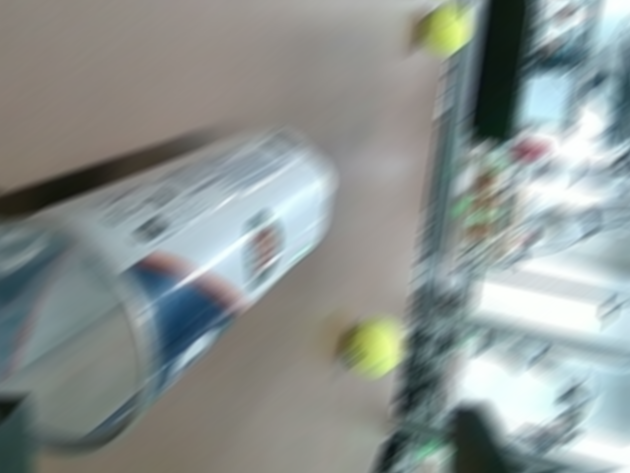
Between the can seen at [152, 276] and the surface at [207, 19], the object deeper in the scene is the surface at [207, 19].
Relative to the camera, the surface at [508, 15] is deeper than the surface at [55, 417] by 162.3 centimeters.
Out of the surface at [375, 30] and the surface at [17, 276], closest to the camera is the surface at [17, 276].
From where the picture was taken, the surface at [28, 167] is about 24.6 centimeters away.
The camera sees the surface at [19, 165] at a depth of 24.1 centimeters.
